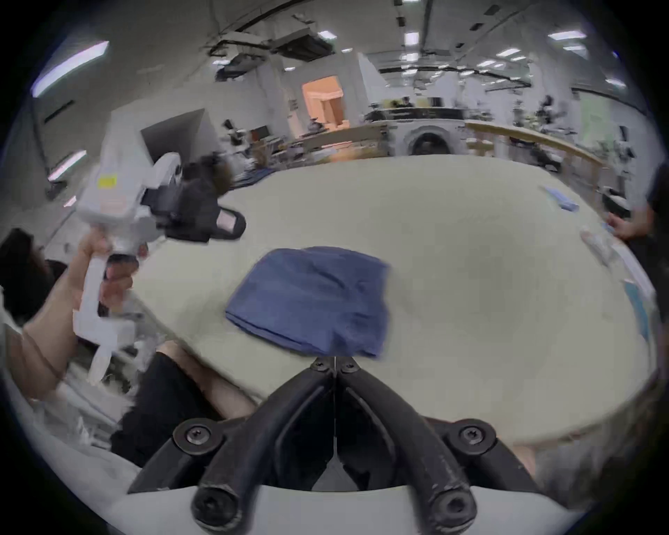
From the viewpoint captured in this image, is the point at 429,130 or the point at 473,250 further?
the point at 429,130

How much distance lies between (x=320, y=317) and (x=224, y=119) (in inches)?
231.79

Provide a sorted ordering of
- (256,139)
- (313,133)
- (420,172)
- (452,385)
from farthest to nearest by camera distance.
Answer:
(256,139) → (313,133) → (420,172) → (452,385)

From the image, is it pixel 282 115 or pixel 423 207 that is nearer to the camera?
pixel 423 207

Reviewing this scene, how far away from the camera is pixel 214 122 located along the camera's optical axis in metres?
3.430

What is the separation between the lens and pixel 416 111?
1.049 m

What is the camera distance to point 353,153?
1868mm

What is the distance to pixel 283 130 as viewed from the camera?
16.409ft

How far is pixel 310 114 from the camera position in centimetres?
514.3

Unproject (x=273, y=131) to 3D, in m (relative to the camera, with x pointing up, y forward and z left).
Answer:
(4.268, 5.094, 1.932)

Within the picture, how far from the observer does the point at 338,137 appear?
1.433 meters

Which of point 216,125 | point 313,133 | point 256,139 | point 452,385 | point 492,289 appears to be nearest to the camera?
point 452,385

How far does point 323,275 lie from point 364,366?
6.39 inches

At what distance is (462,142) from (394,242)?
1402mm

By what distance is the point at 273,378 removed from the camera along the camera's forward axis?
22.0cm

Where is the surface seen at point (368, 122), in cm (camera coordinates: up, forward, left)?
(206.5, 229.8, -47.6)

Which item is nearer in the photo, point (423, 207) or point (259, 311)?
point (259, 311)

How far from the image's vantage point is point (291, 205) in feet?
2.086

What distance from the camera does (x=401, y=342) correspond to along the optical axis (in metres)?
0.222

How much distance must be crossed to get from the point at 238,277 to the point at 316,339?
0.253 m

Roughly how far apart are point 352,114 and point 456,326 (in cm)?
662.0

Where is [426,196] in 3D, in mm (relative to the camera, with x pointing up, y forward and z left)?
(196, 490, -254)

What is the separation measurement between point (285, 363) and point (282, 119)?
6.640 metres
